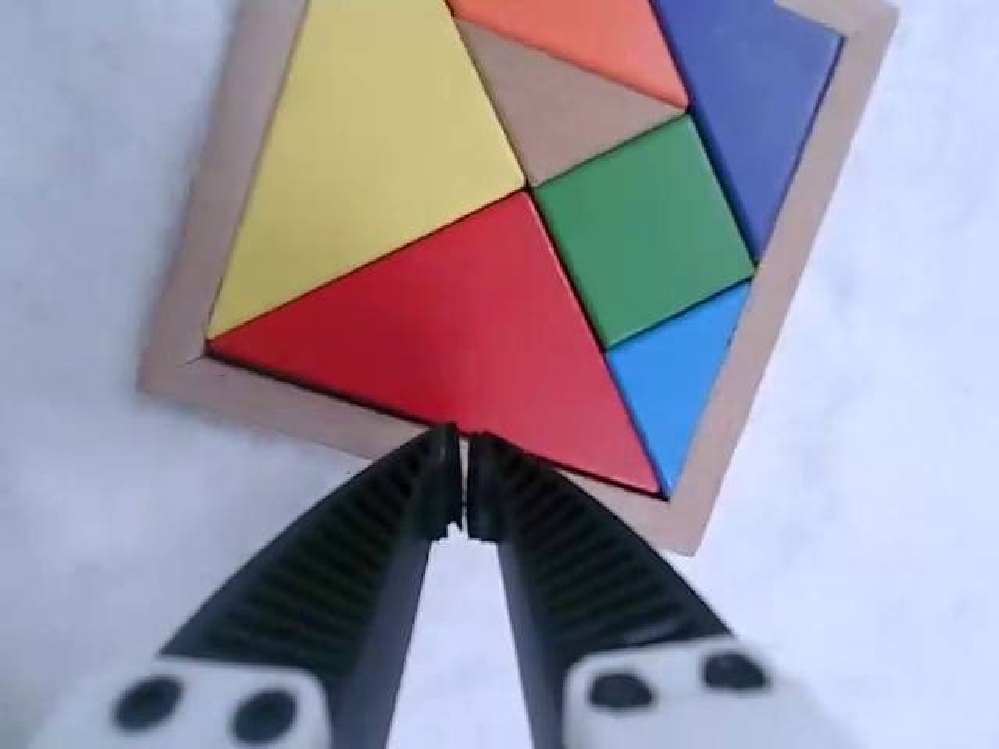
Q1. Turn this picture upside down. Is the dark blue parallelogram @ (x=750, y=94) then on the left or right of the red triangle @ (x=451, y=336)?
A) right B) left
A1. B

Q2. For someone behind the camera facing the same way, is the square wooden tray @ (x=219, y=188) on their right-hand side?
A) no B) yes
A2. A

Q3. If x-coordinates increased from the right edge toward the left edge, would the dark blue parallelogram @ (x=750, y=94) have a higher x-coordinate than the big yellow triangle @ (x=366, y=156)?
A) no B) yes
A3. A

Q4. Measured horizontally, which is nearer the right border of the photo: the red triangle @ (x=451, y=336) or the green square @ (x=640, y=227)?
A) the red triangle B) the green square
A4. B

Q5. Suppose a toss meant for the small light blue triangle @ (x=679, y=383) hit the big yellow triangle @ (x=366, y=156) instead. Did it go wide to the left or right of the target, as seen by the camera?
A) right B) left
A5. B

